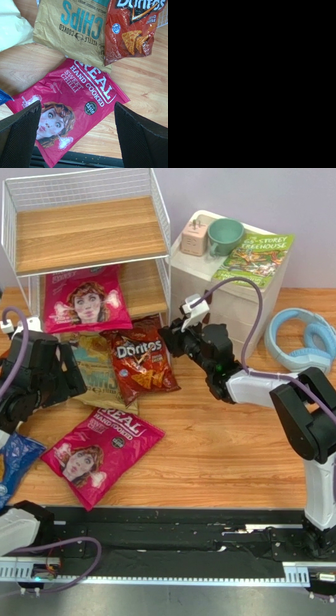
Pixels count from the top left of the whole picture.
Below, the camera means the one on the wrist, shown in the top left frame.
tcp to the magenta bag @ (67, 101) along the approach axis, how far
(a) 1.1 inches
(b) 4.5 inches
(c) 8.9 inches
(d) 2.3 inches
(b)
Exercise: find the lateral displacement from the fingertips to the magenta bag @ (67, 101).
(a) left by 1.0 inches
(b) right by 1.0 inches
(a)
